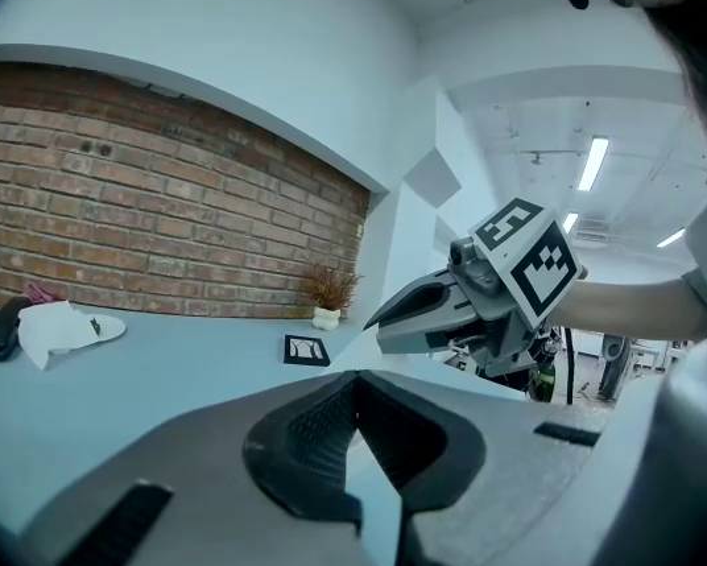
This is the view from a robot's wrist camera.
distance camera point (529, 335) 12.8 cm or so.
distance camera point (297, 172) 70.8 cm or so.
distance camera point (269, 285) 71.9 cm or so.
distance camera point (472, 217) 192.8 cm or so.
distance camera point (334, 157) 69.5 cm or so.
